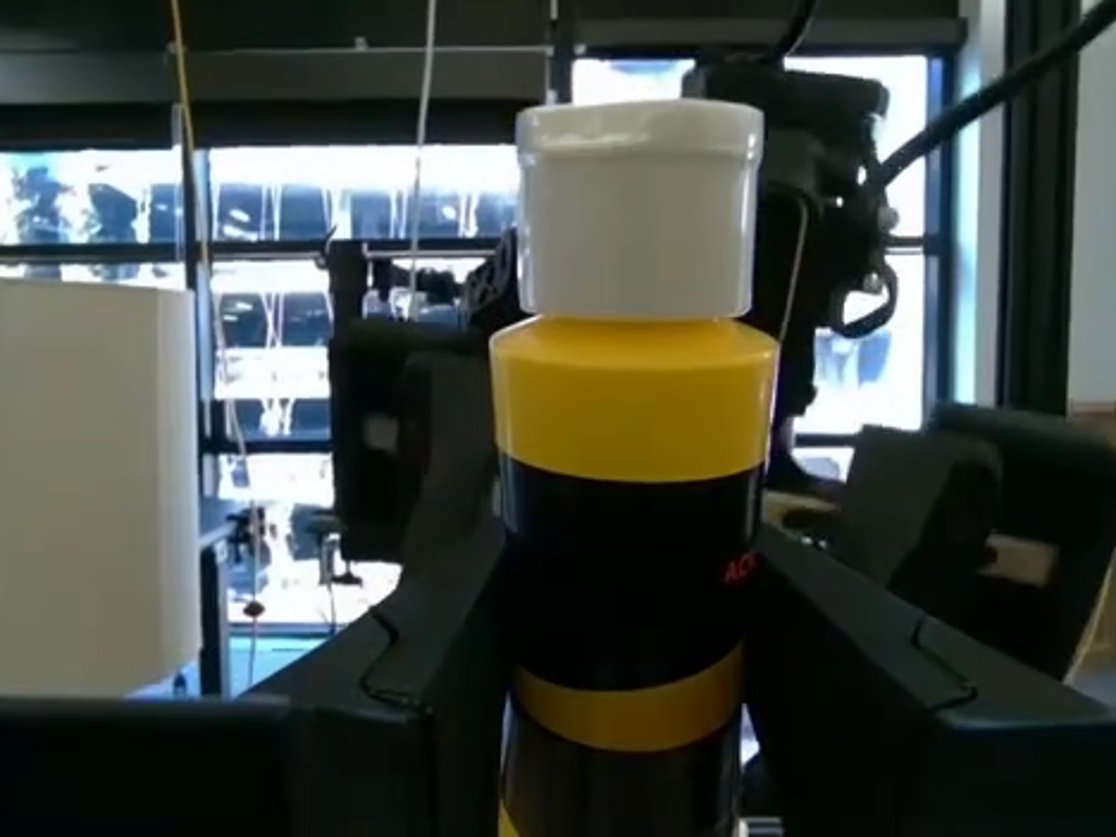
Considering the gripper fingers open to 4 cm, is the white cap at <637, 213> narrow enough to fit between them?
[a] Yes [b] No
a
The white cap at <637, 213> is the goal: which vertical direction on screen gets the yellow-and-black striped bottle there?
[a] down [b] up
b
